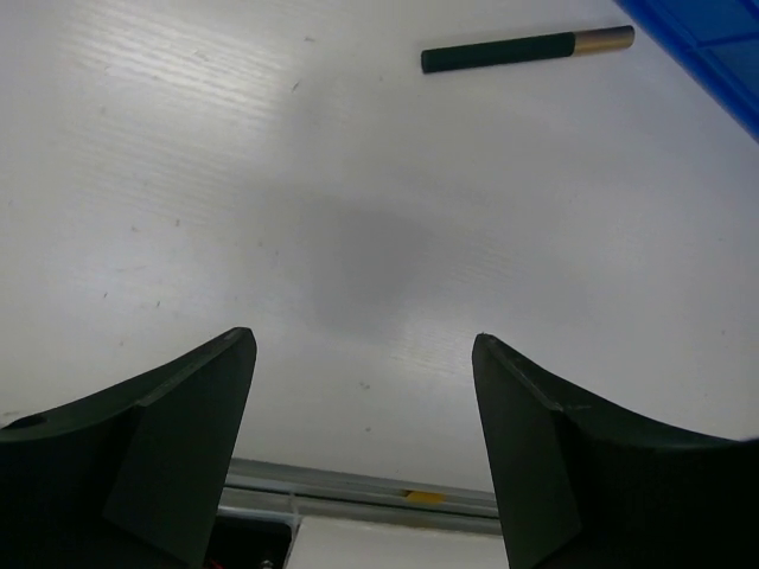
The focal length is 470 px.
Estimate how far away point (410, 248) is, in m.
0.318
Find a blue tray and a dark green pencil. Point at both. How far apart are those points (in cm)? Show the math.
Blue tray: at (709, 36), depth ≈ 26.4 cm
Dark green pencil: at (567, 44), depth ≈ 27.6 cm
Difference across the image ≈ 7.7 cm
Depth difference = 27.6 - 26.4 = 1.2 cm
Total distance = sqrt(difference across the image^2 + depth difference^2) = sqrt(7.7^2 + 1.2^2) = 7.8 cm
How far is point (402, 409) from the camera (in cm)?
36.5
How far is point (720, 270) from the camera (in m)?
0.366
